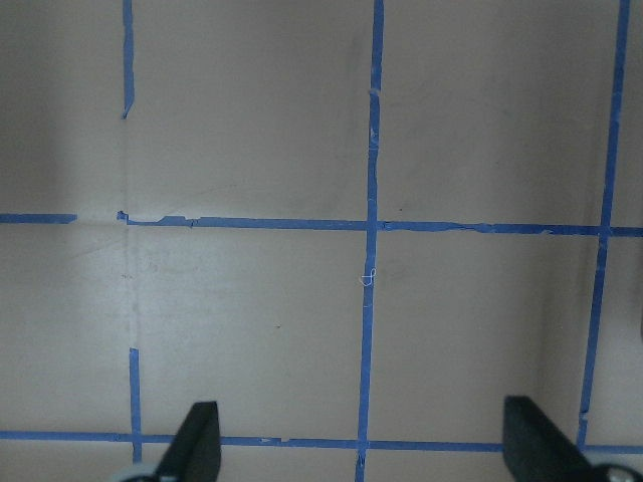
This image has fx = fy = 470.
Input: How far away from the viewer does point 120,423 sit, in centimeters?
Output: Depth: 50.5cm.
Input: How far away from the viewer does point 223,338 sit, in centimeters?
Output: Depth: 49.2cm.
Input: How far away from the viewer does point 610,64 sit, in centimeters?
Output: Depth: 45.5cm.
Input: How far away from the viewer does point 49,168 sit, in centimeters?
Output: Depth: 47.0cm.
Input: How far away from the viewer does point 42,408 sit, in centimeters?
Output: Depth: 50.3cm.
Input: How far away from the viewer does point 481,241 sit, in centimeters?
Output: Depth: 47.8cm.
